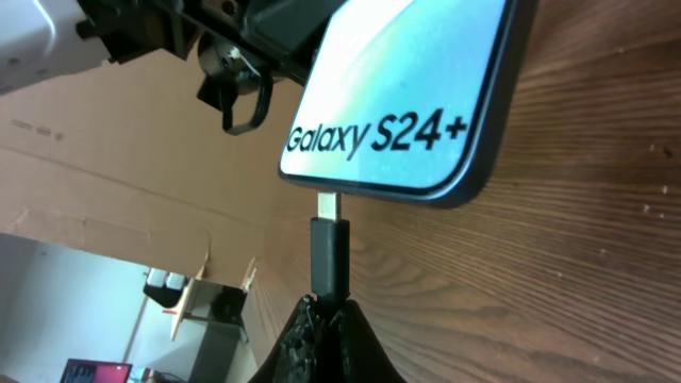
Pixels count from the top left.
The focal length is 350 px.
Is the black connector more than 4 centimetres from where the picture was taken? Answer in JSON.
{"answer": true}

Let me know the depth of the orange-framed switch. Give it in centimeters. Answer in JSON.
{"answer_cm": null}

